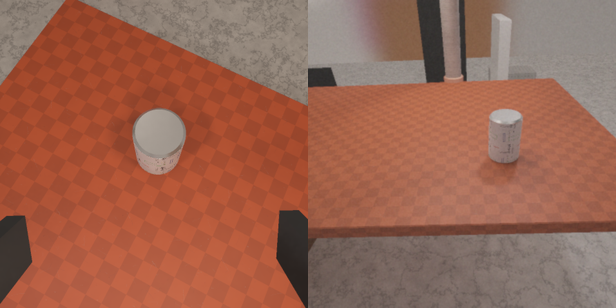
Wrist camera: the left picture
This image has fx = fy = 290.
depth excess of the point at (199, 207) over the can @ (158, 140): 3.3 inches.
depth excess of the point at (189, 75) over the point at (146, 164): 4.1 inches.
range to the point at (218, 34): 56.9 inches.
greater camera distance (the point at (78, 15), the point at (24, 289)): The point at (78, 15).
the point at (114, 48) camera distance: 22.2 inches.
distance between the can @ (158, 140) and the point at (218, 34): 48.6 inches.
